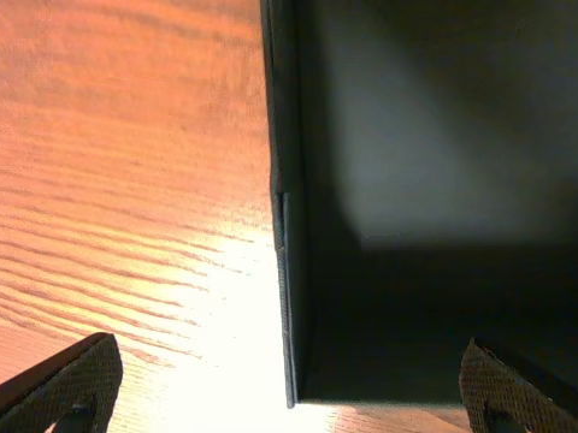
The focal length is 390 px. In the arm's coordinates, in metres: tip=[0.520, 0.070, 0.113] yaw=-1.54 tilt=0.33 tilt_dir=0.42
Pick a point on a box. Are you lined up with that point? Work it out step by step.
Box: pixel (470, 113)
Where the gripper would land: (312, 251)
Offset right in the picture: about 0.075 m
Offset up in the picture: about 0.070 m
Picture right, in the arm's axes = (cos(yaw), sin(yaw)) = (cos(-1.54), sin(-1.54)) = (0.031, -1.000)
Picture up, in the arm's axes = (-sin(yaw), cos(yaw)) = (1.000, 0.031)
Move = offset right * picture right + offset up * picture up = 0.075 * (0.031, -1.000) + 0.070 * (1.000, 0.031) = (0.072, -0.073) m
Target = tip + move = (0.520, 0.070) + (0.072, -0.073) = (0.592, -0.003) m
Length of the move = sqrt(0.072^2 + (-0.073)^2) = 0.103 m
Lined up (within 0.02 m)? 0.103 >= 0.02, so no
